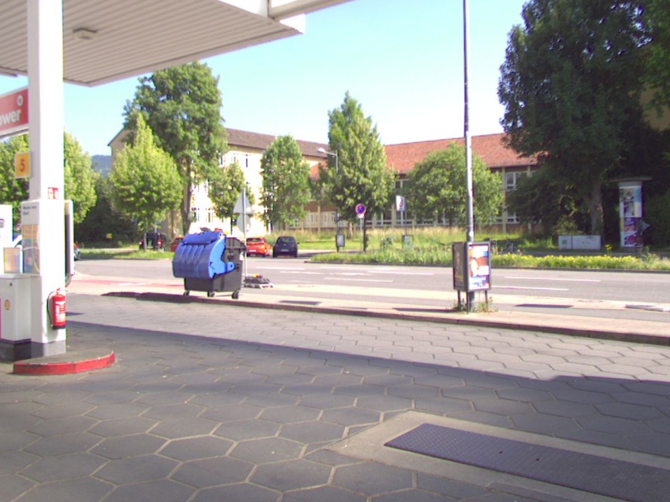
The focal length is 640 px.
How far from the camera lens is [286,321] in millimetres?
10744

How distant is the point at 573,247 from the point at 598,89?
947 cm

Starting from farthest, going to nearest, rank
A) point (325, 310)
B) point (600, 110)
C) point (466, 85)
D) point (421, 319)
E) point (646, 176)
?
point (646, 176), point (600, 110), point (466, 85), point (325, 310), point (421, 319)

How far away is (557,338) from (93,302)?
10.5 m

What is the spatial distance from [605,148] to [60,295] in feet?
116

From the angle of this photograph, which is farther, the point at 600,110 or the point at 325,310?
the point at 600,110

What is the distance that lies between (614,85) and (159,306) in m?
32.9

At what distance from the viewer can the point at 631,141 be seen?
44.8m

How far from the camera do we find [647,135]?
146ft

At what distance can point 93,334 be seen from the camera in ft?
32.4

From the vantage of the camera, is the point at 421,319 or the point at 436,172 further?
the point at 436,172

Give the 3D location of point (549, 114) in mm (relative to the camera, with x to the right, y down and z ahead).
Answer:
(12624, -7841, 37954)

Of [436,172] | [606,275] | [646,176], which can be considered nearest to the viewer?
[606,275]

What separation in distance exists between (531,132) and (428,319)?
30500 millimetres

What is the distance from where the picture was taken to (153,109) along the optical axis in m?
68.3

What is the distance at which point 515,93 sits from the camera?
131ft

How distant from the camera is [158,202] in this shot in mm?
40480

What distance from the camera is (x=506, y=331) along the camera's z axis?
9409mm

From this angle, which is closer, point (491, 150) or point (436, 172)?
point (436, 172)

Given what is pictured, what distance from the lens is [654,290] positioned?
1846cm

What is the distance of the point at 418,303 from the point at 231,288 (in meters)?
4.19

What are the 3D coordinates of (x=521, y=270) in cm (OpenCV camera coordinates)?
(735, 76, 2571)

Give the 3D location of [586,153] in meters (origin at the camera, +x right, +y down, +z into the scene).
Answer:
(14.38, -5.47, 37.16)
